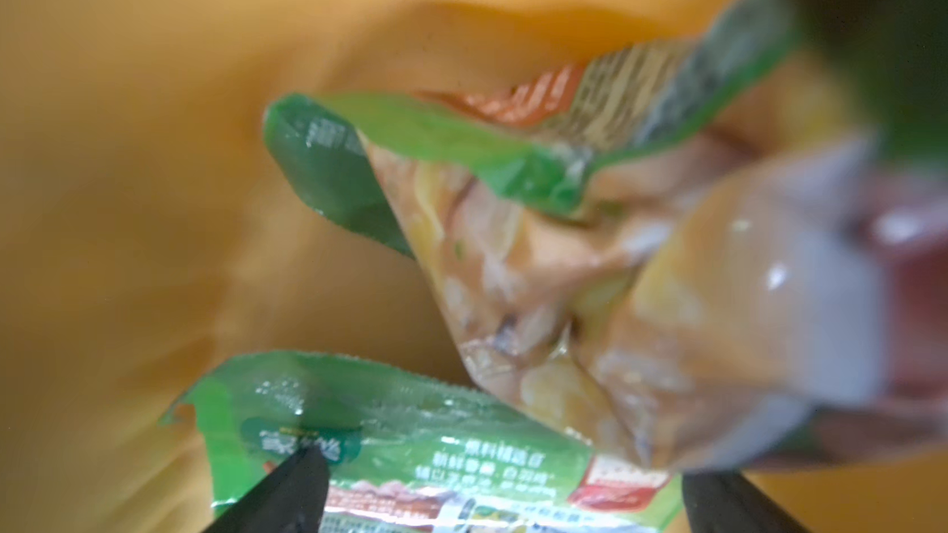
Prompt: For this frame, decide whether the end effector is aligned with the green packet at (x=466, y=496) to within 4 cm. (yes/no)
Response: yes

